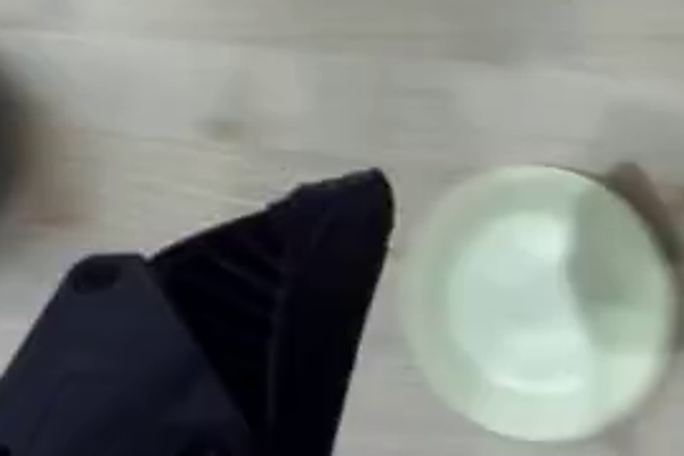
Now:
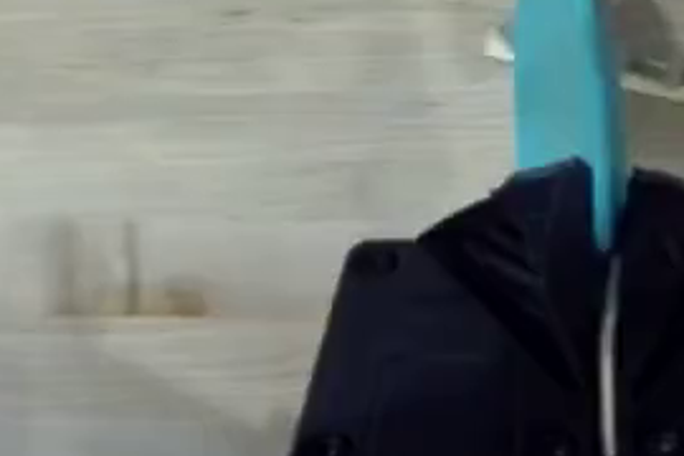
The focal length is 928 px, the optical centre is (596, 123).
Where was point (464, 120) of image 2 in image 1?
out of view
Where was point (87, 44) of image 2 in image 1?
out of view
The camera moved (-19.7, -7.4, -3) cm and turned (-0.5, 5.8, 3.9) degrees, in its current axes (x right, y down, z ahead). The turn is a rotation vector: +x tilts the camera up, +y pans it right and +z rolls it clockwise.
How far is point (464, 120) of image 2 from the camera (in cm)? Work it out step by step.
Same point in image 1: out of view, so can't triangulate
Depth ≈ 44.4 cm
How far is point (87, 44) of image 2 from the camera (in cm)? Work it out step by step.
Same point in image 1: out of view, so can't triangulate
Depth ≈ 45.3 cm
